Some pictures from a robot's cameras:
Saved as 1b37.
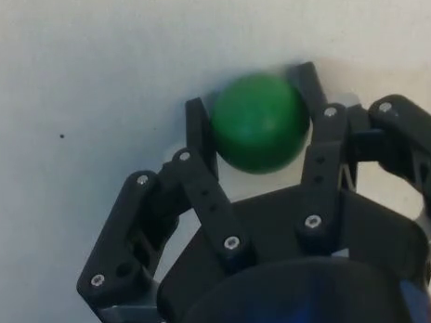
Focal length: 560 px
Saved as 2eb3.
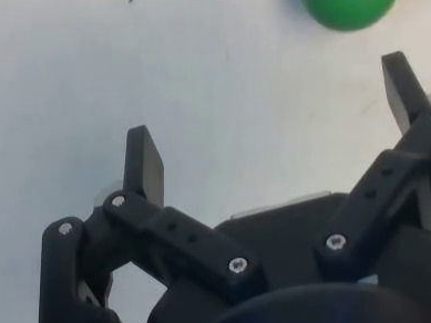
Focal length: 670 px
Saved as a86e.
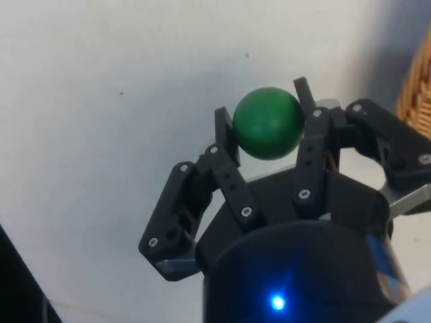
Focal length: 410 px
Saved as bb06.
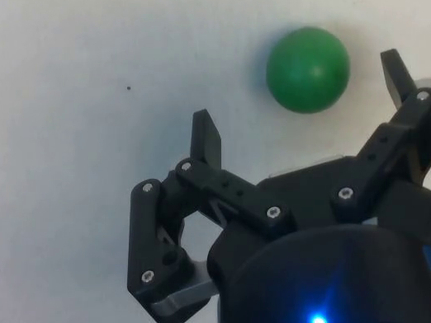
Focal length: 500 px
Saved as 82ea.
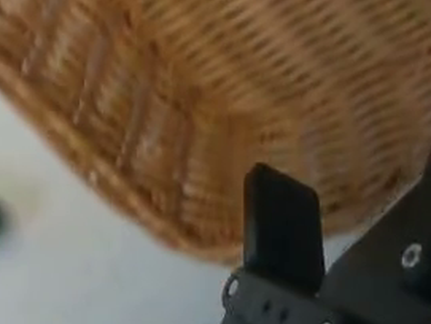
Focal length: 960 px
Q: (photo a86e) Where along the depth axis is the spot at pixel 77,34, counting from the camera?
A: The camera is 32.8 cm from the spot at pixel 77,34.
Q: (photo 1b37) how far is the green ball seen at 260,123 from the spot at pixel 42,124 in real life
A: It comes to 11.1 cm.
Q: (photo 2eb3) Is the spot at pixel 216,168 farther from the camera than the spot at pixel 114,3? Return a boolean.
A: true
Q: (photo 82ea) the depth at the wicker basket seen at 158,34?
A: The wicker basket seen at 158,34 sits about 36.6 cm away.
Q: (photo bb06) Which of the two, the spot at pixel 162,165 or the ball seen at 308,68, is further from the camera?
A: The spot at pixel 162,165 is farther.
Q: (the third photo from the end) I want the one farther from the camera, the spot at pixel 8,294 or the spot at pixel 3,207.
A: Looks like the spot at pixel 8,294.
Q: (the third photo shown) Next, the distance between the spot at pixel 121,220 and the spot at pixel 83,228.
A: Best guess: 4.8 cm.
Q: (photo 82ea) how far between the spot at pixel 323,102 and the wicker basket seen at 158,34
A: About 6.9 cm, straight-line.
